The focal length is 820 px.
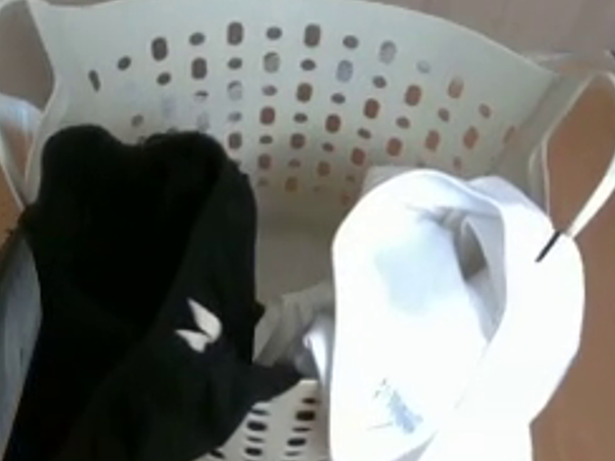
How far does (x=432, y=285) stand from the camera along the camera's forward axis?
1.630 feet

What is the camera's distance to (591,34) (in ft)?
3.97

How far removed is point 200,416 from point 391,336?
120mm

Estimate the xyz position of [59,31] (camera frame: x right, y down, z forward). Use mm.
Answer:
(-191, -152, 638)

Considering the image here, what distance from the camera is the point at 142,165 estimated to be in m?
0.53

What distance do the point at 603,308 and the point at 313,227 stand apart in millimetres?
362

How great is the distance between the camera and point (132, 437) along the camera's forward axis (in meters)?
0.44

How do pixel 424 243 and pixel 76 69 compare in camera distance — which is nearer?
pixel 424 243

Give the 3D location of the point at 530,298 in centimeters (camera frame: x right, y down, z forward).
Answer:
(13.5, 4.2, 49.6)

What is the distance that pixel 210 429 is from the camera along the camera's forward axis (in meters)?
0.46

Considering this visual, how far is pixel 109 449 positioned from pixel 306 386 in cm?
13.0

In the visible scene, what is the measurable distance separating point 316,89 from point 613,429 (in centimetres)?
48.3

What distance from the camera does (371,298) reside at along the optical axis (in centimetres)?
48.3

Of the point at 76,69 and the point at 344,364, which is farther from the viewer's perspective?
the point at 76,69

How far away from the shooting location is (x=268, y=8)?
2.453 feet

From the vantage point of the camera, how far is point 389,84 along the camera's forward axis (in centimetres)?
79.0

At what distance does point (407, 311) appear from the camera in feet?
1.59

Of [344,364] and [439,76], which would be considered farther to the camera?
[439,76]

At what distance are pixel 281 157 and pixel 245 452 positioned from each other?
0.34m

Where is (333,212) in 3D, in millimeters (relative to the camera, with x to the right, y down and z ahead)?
(29, -18, 907)

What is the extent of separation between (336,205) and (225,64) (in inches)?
8.16
